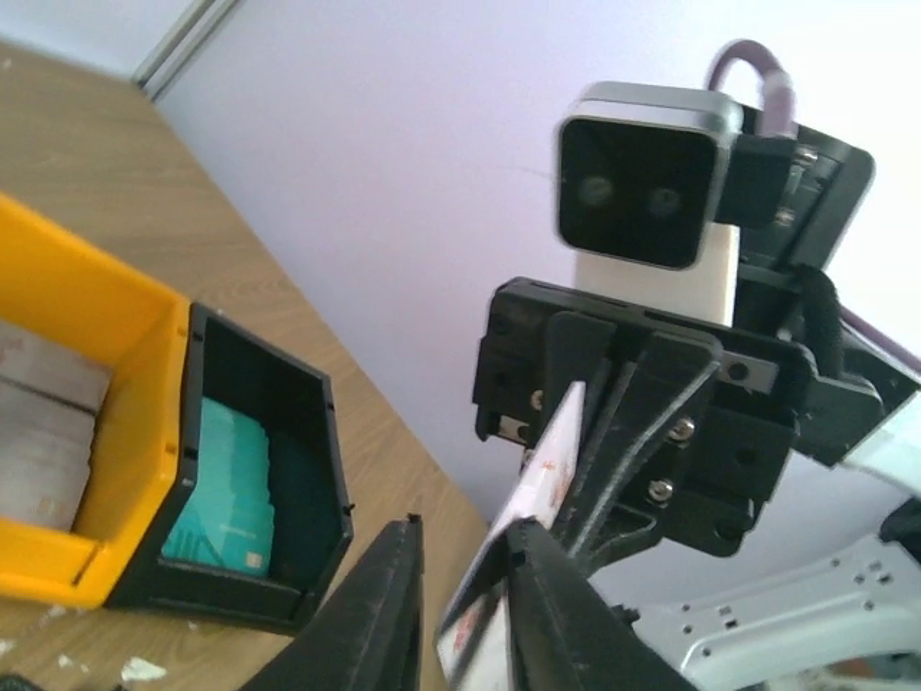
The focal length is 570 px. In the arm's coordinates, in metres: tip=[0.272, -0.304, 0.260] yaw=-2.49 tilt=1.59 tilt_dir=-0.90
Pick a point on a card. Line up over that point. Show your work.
Card: pixel (554, 454)
Where the gripper would land: below the image
Offset right in the image: about 0.007 m
Offset up in the image: about 0.020 m
Image right, in the arm's axes = (cos(yaw), sin(yaw)) = (cos(-2.49), sin(-2.49)) = (-0.795, -0.606)
Image up, in the arm's axes = (-sin(yaw), cos(yaw)) = (0.606, -0.795)
Move = offset right * image right + offset up * image up = 0.007 * (-0.795, -0.606) + 0.020 * (0.606, -0.795) = (0.007, -0.020) m
Goal = tip + move = (0.272, -0.304) + (0.007, -0.020) = (0.279, -0.324) m
Distance to move = sqrt(0.007^2 + (-0.020)^2) = 0.021 m
Lined up before the move (within 0.02 m)? 0.021 >= 0.02, so no
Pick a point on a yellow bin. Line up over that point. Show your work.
Yellow bin: pixel (141, 418)
Where the gripper would land: below the image
Offset right in the image: about -0.049 m
Offset up in the image: about 0.188 m
Image right, in the arm's axes = (cos(yaw), sin(yaw)) = (cos(-2.49), sin(-2.49)) = (-0.795, -0.606)
Image up, in the arm's axes = (-sin(yaw), cos(yaw)) = (0.606, -0.795)
Move = offset right * image right + offset up * image up = -0.049 * (-0.795, -0.606) + 0.188 * (0.606, -0.795) = (0.153, -0.120) m
Goal = tip + move = (0.272, -0.304) + (0.153, -0.120) = (0.425, -0.424) m
Distance to move = sqrt(0.153^2 + (-0.120)^2) = 0.194 m
Lined up before the move (within 0.02 m)? 0.194 >= 0.02, so no
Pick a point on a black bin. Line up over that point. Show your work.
Black bin: pixel (295, 475)
Where the gripper would land: below the image
Offset right in the image: about 0.053 m
Offset up in the image: about 0.256 m
Image right, in the arm's axes = (cos(yaw), sin(yaw)) = (cos(-2.49), sin(-2.49)) = (-0.795, -0.606)
Image up, in the arm's axes = (-sin(yaw), cos(yaw)) = (0.606, -0.795)
Move = offset right * image right + offset up * image up = 0.053 * (-0.795, -0.606) + 0.256 * (0.606, -0.795) = (0.113, -0.236) m
Goal = tip + move = (0.272, -0.304) + (0.113, -0.236) = (0.385, -0.540) m
Distance to move = sqrt(0.113^2 + (-0.236)^2) = 0.262 m
Lined up before the move (within 0.02 m)? 0.262 >= 0.02, so no
